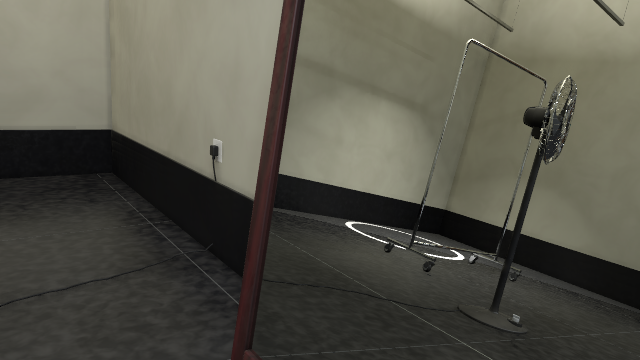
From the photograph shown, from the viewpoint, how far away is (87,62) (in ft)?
10.03

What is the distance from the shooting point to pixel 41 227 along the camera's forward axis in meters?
2.08

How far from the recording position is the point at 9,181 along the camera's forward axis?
9.355 ft

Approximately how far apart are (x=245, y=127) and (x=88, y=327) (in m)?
0.77

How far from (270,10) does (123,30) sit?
69.49 inches

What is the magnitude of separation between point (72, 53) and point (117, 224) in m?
1.44

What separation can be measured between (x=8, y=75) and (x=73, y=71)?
353mm

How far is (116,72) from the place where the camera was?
3.02 meters

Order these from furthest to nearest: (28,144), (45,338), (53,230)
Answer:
(28,144) → (53,230) → (45,338)

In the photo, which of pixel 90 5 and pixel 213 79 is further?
pixel 90 5

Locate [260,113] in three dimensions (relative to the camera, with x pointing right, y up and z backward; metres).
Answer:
(-0.191, 0.214, -1.521)

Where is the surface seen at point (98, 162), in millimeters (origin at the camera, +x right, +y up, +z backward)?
(-1500, 119, -3204)

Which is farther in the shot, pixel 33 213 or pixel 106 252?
pixel 33 213

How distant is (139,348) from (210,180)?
0.78 m

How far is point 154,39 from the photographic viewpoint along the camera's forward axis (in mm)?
2351

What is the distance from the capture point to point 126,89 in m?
2.85

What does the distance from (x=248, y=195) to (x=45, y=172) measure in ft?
6.78

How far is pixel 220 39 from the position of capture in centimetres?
172.8

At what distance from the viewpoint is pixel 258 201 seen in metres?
1.11

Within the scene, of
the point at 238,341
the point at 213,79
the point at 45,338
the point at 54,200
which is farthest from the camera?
the point at 54,200

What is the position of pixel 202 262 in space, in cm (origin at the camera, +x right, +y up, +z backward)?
(-44.9, -31.5, -180.7)

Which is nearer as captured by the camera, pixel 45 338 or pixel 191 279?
pixel 45 338

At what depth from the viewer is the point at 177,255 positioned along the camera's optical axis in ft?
5.96
